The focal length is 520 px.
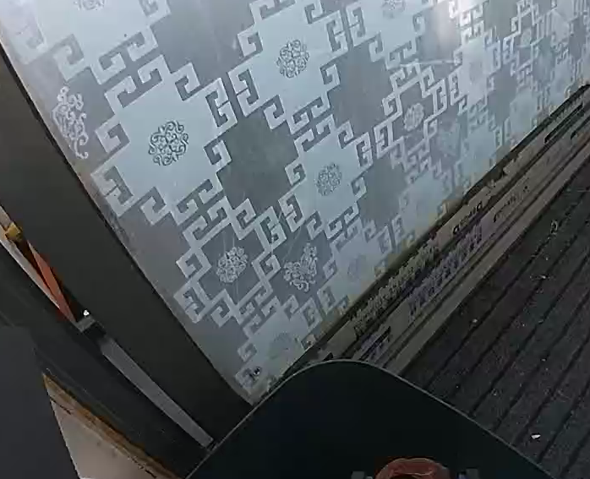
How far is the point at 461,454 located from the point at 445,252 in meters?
0.347

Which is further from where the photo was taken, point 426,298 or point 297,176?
point 426,298

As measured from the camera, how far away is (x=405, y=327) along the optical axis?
59.9cm

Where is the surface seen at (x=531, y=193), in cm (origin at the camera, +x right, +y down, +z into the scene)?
(33.9, -7.8, 70.5)

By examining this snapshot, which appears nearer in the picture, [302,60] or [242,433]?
[242,433]

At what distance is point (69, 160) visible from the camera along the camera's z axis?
0.933 feet

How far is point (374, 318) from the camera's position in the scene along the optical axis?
0.566 m

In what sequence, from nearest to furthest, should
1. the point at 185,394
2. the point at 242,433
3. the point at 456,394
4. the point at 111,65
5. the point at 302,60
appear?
the point at 111,65 → the point at 242,433 → the point at 302,60 → the point at 185,394 → the point at 456,394

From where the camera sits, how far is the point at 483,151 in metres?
0.604

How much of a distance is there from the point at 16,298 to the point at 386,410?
0.249 metres

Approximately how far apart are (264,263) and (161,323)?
4.11 inches

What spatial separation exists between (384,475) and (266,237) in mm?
321

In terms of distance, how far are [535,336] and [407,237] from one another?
0.220 meters

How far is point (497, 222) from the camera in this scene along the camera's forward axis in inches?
26.19

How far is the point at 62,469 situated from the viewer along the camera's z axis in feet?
0.320

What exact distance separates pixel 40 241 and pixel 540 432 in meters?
0.533

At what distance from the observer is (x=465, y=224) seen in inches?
24.30

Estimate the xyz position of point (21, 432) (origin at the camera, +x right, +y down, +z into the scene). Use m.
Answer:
(-0.065, 0.039, 0.101)

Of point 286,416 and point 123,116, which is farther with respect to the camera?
point 286,416

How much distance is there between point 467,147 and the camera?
1.884 ft

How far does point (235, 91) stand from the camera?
0.347 meters

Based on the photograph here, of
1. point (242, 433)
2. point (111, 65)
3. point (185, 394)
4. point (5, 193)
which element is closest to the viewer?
point (5, 193)

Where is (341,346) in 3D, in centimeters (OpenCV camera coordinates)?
(4.9, 11.4, 54.4)
